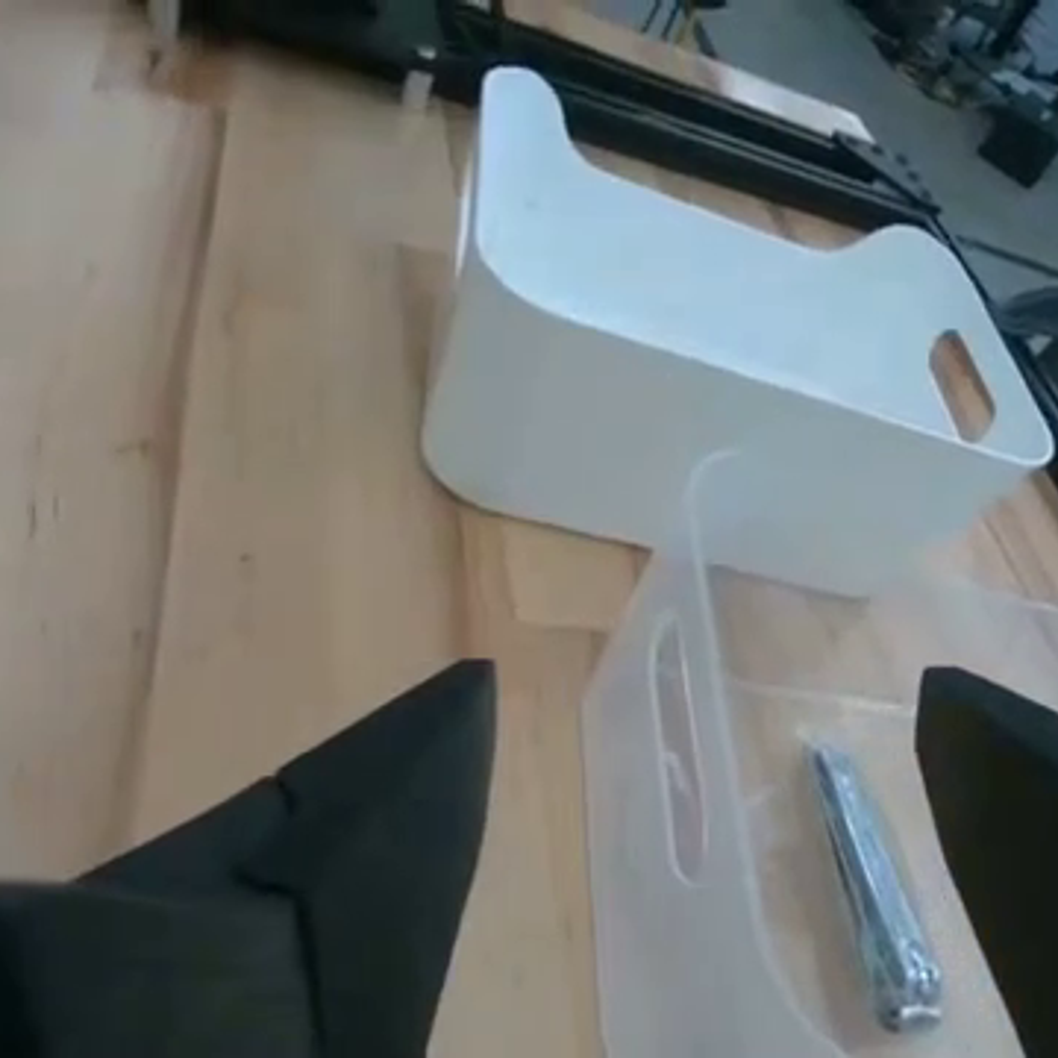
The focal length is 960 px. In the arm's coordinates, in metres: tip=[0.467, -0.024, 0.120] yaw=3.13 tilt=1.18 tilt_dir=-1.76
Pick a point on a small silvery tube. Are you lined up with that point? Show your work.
Small silvery tube: at (868, 880)
Going straight down, the gripper lands at: (429, 1045)
Offset right in the picture ≈ 0.109 m
Offset up in the picture ≈ 0.051 m
Picture right, in the arm's axes = (cos(yaw), sin(yaw)) = (cos(3.13), sin(3.13)) = (-1.000, 0.012)
Picture up, in the arm's axes = (-sin(yaw), cos(yaw)) = (-0.012, -1.000)
Move = offset right × picture right + offset up × picture up = 0.109 × (-1.000, 0.012) + 0.051 × (-0.012, -1.000) = (-0.110, -0.050) m
New position = tip + move = (0.467, -0.024) + (-0.110, -0.050) = (0.357, -0.074) m
Length of the move = √((-0.110)² + (-0.050)²) = 0.121 m
Lined up (within 0.02 m)? 0.121 ≥ 0.02, so no
